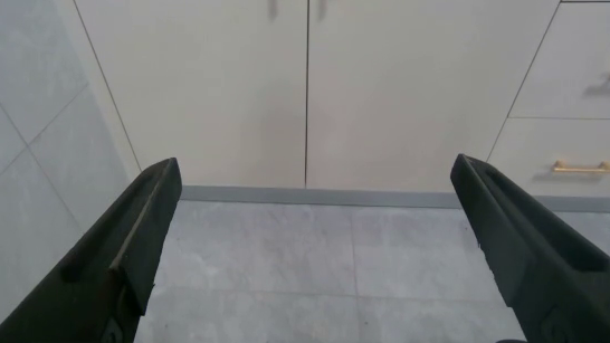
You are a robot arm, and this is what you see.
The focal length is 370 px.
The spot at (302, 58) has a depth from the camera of 70.9 cm.
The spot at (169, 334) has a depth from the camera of 76.2 cm.
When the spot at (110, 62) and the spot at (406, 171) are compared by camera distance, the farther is the spot at (406, 171).
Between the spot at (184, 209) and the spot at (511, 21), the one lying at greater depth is the spot at (184, 209).
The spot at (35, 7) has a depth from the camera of 59.6 cm.
